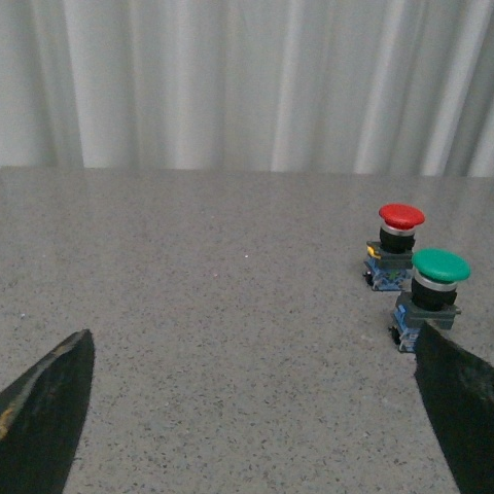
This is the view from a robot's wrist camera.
the green-capped pushbutton seen at (438, 268) L/R: right
the green-capped pushbutton seen at (438, 268) distance to camera (millimetres): 279
